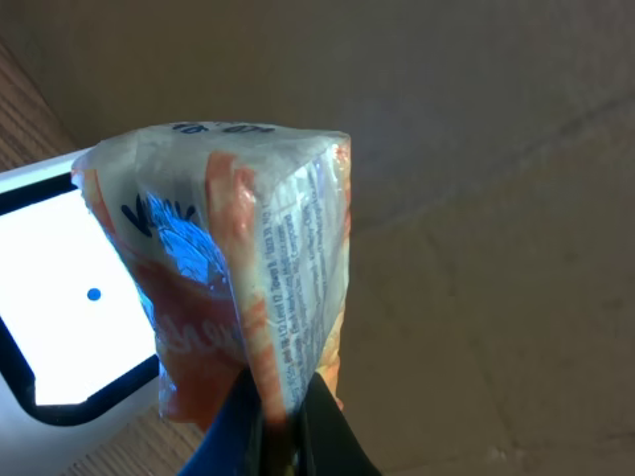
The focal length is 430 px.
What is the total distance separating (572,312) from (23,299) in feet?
0.674

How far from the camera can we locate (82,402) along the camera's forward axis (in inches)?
4.72

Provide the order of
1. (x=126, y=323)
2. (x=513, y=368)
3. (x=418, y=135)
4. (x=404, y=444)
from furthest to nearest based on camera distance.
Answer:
(x=404, y=444) > (x=513, y=368) > (x=418, y=135) > (x=126, y=323)

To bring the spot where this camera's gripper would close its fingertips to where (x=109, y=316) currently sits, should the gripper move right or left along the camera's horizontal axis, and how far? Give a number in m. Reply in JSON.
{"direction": "left", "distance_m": 0.061}

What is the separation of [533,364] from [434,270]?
0.205ft

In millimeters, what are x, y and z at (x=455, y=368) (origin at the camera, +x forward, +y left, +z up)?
(218, -69, -65)

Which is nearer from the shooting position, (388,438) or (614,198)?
(614,198)

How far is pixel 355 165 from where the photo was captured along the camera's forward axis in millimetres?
197

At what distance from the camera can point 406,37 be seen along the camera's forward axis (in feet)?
0.556

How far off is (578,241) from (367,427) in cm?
15.4

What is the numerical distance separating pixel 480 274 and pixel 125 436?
178mm

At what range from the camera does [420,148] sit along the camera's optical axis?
183mm

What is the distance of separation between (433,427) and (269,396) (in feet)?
0.630

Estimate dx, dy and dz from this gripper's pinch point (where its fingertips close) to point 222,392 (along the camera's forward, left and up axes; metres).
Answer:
(0.001, 0.016, 0.000)

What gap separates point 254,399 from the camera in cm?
7.9

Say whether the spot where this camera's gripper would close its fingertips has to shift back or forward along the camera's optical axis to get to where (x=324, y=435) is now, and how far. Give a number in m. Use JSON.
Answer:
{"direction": "back", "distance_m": 0.029}

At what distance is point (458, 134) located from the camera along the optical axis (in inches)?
6.93

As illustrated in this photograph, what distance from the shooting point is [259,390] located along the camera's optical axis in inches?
3.00

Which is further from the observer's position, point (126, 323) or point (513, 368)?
point (513, 368)

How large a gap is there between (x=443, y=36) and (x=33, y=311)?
16.9 centimetres

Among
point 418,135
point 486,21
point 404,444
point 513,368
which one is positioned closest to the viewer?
point 486,21

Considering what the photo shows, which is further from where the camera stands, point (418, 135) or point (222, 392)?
point (418, 135)

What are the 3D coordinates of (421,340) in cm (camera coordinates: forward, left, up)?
(21.9, -5.2, -5.2)

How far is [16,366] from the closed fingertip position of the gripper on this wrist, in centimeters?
7.9

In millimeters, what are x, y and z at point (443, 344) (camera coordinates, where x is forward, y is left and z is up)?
(215, -62, -53)

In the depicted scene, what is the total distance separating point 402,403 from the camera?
23.9 centimetres

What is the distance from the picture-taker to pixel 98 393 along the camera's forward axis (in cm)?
12.3
